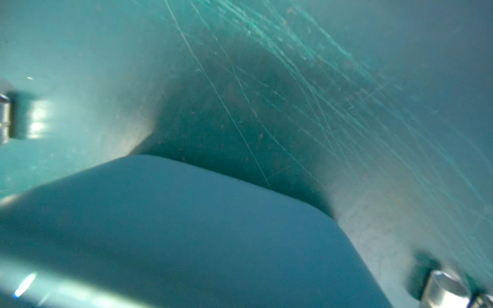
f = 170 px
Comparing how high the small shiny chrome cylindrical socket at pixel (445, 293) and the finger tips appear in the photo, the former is lower.
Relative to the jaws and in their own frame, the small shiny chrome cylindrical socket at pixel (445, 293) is 97 mm right, 8 mm down and 16 mm back.
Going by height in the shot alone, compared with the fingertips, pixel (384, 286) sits lower.
